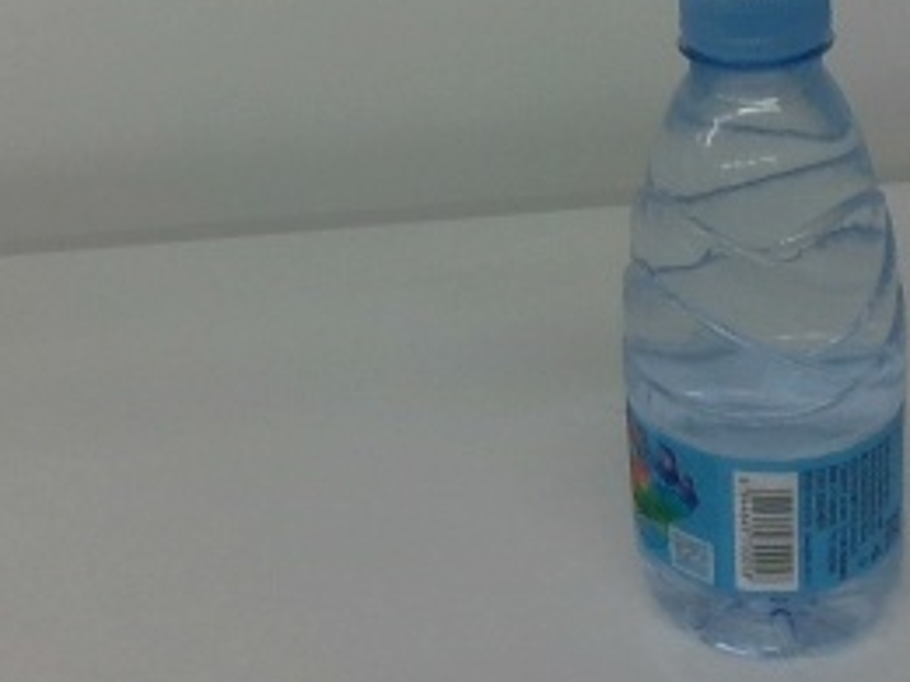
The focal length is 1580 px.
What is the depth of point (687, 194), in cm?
33.0
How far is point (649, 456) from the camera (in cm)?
35.3
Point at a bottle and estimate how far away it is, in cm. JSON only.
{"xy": [764, 347], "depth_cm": 33.2}
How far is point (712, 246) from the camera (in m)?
0.330
